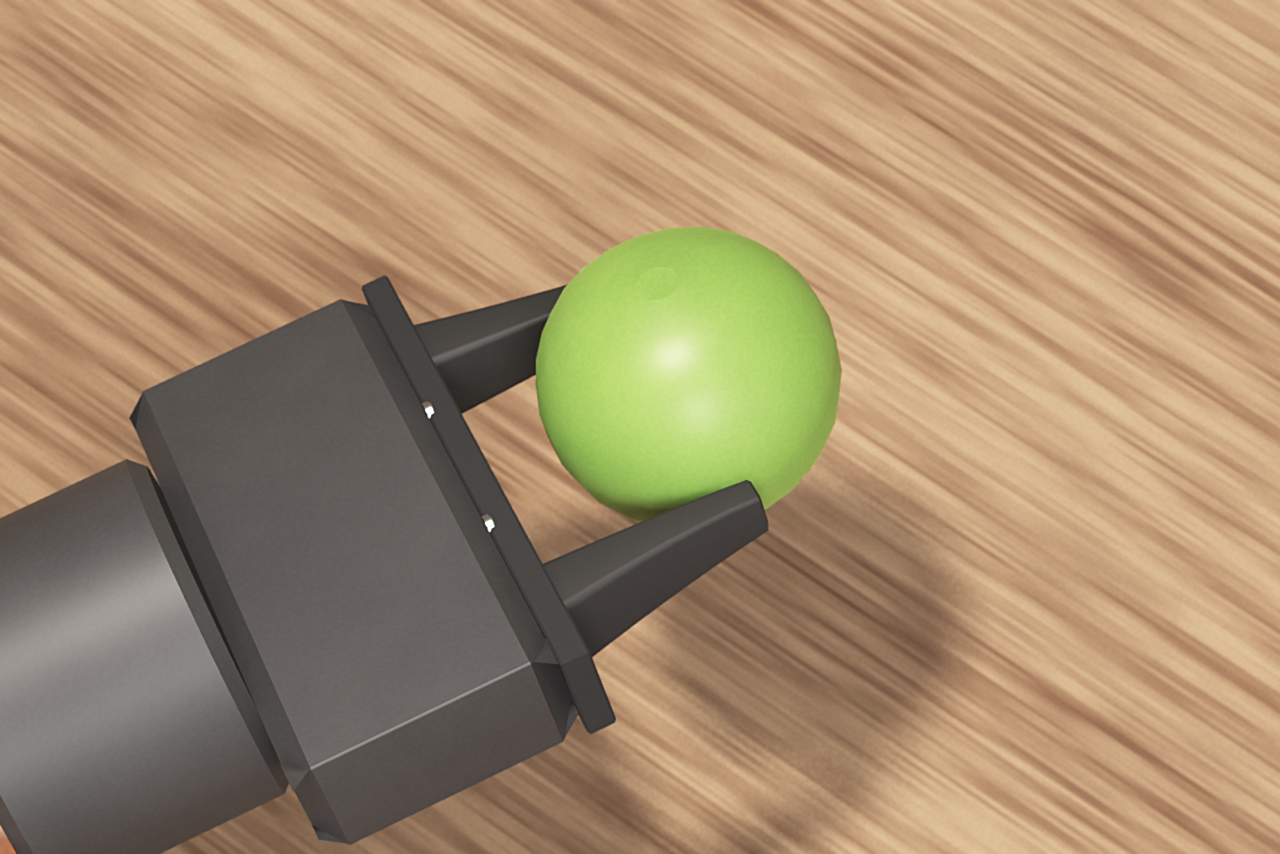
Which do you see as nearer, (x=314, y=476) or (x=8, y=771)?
(x=8, y=771)

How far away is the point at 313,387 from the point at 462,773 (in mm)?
91

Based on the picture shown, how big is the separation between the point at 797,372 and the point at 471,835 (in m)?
0.17

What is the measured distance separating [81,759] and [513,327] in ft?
0.42

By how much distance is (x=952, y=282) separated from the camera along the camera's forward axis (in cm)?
79.5

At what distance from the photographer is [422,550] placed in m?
0.65

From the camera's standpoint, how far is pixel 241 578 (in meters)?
0.65

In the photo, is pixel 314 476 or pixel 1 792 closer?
pixel 1 792

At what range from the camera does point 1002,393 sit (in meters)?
0.79

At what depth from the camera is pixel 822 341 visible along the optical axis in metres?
0.66

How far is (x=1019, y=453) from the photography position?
781mm

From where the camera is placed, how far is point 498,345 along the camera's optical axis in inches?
26.98

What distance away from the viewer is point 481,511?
2.133ft

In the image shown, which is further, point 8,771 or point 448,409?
point 448,409

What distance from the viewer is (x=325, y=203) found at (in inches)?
32.02

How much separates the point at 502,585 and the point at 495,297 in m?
0.18

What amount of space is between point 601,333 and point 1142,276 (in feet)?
0.63

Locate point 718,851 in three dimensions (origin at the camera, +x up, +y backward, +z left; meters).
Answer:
(-0.095, -0.757, -0.017)

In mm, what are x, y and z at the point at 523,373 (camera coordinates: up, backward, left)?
(11, -693, 24)

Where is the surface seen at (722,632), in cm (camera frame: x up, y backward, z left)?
(-4.7, -77.3, -1.9)

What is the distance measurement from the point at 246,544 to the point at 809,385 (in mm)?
113
